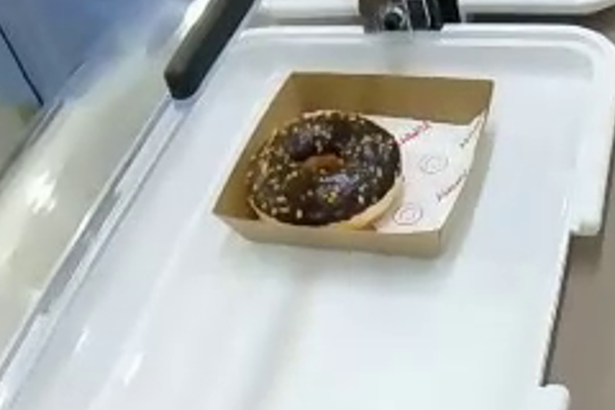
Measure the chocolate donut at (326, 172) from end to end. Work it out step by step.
Physical span ~ 8.8 cm
Edges: (252, 169), (401, 169)
Apparent span = 401 - 252 = 149 px
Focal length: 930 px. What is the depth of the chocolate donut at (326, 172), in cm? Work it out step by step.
Distance = focal length * physical span / apparent span = 930 * 8.8 / 149 = 54.9 cm
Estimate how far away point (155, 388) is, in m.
0.48
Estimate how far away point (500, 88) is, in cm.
60.0
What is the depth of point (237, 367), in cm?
47.9
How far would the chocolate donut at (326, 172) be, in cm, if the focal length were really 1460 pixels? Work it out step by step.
Distance = focal length * physical span / apparent span = 1460 * 8.8 / 149 = 86.2 cm
